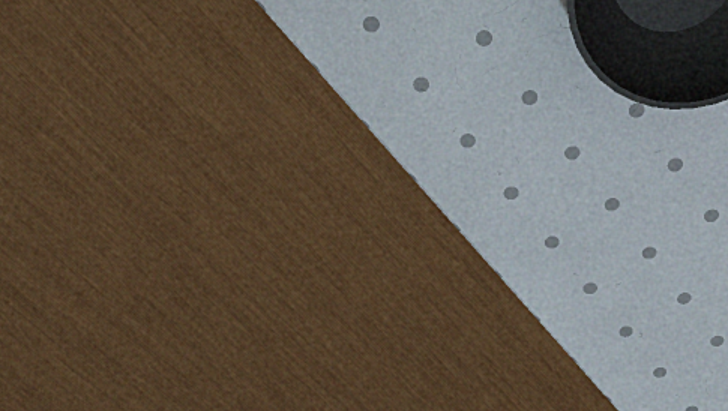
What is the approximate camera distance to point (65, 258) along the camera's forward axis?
1.496 metres

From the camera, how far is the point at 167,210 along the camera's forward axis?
1.434 metres

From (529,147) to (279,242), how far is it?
3.489 feet

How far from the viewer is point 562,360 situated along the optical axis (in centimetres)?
152.9

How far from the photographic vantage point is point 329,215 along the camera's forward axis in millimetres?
1415

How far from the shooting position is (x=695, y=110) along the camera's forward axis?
39.6 centimetres

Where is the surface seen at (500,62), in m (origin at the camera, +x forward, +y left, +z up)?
(0.392, -0.064, 0.067)

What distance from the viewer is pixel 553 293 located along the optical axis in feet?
1.487

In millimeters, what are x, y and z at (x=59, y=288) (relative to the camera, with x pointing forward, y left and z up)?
(1529, 532, -146)

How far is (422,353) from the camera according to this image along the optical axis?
60.73 inches

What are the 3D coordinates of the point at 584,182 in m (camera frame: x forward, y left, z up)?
(0.419, -0.112, 0.012)

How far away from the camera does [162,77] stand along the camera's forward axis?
1319 millimetres

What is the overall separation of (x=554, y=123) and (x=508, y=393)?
124.8 centimetres

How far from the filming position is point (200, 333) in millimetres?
1556
